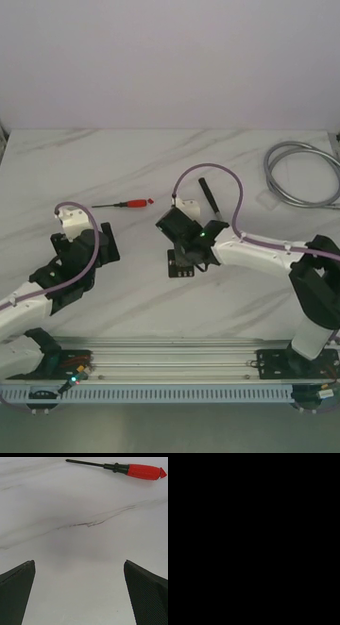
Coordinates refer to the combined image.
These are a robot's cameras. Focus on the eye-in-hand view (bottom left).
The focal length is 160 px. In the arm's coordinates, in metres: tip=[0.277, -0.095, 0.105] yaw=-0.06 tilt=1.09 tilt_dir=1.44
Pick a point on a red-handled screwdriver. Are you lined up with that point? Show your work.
Red-handled screwdriver: pixel (127, 470)
Where the gripper would land if it went straight down: (67, 568)
Error right in the picture ≈ 0.102 m
Error up in the picture ≈ 0.166 m
Picture right, in the arm's axes = (cos(yaw), sin(yaw)) = (cos(-0.06), sin(-0.06)) = (0.998, -0.060)
Picture up, in the arm's axes = (-sin(yaw), cos(yaw)) = (0.060, 0.998)
Move = error right × picture right + error up × picture up = 0.102 × (0.998, -0.060) + 0.166 × (0.060, 0.998) = (0.112, 0.160) m
Goal = tip + move = (0.277, -0.095) + (0.112, 0.160) = (0.389, 0.065) m
Distance to move = √(0.112² + 0.160²) = 0.195 m
Lined up (within 0.02 m)? 0.195 ≥ 0.02, so no
